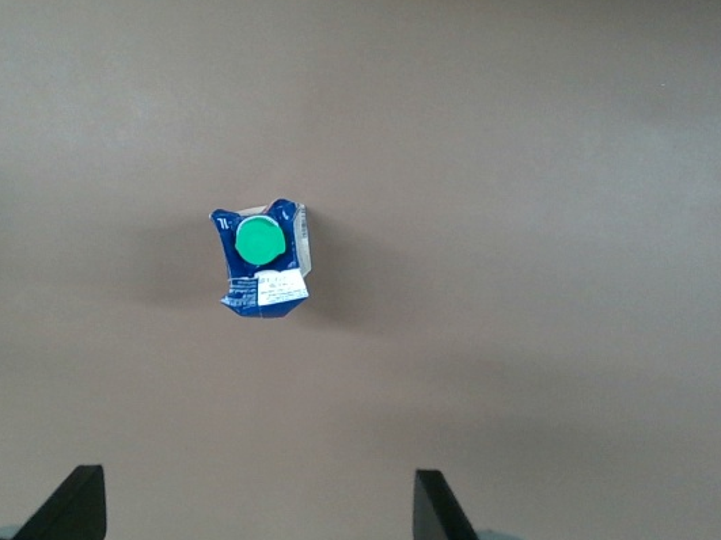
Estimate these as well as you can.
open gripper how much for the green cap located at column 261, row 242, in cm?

3.2 centimeters

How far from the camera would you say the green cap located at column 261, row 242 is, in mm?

354 millimeters

